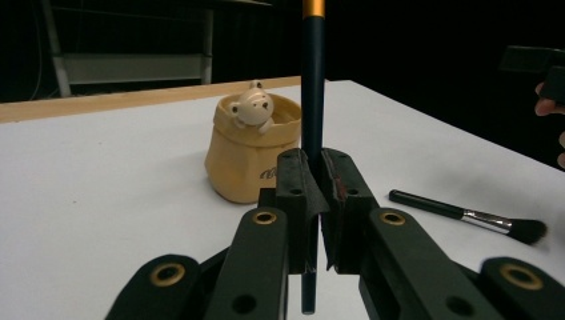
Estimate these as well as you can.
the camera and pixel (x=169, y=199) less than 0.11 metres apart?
no
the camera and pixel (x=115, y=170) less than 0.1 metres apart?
no
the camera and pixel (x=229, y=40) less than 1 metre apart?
no
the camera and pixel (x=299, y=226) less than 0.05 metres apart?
no
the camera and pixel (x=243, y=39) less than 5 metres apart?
yes
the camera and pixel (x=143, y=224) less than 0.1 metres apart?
no
